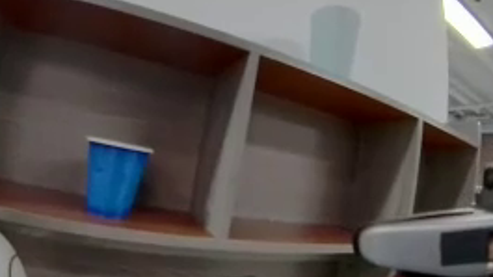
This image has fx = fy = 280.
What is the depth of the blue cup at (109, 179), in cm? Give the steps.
Real size ≈ 5.7 cm
Opposite edges: (87, 175), (142, 185)
Size in the image = √((142 - 87)² + (185 - 175)²) = 56 px
Distance from the camera = focal length · real size / size in the image = 280 · 5.7 / 56 = 28.5 cm
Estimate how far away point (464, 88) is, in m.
3.280
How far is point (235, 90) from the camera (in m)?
0.311
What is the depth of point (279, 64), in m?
0.315
